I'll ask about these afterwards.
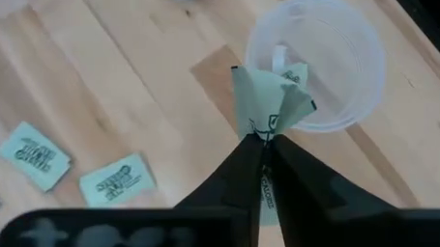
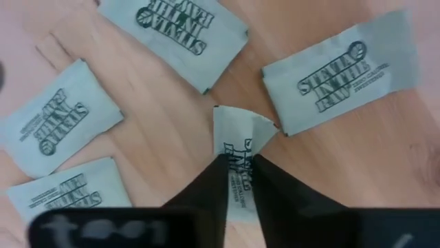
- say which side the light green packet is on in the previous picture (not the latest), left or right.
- Left.
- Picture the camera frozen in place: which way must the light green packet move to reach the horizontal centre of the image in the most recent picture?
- Left.
